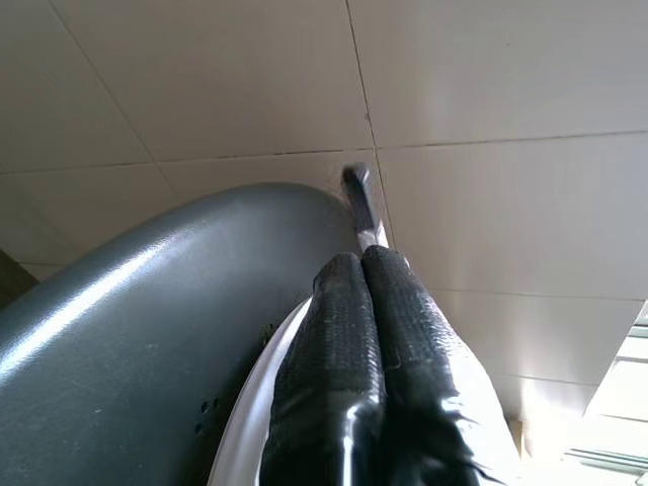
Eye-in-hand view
> How far back from the lens is the surface at x=490, y=147?
32.9 centimeters.
> How far away from the viewer does the surface at x=416, y=137 sit?
33.9 centimeters.
> Report the depth value at the surface at x=379, y=55.
29.5 centimeters.
> How far is the surface at x=281, y=61 from me, looking through this camera?
31.6 centimeters.
> Along the viewing direction, how far away is the surface at x=606, y=293?
42.5 centimeters.
> Any idea how far the surface at x=520, y=95 is from the surface at x=490, y=147?
4.8 centimeters.
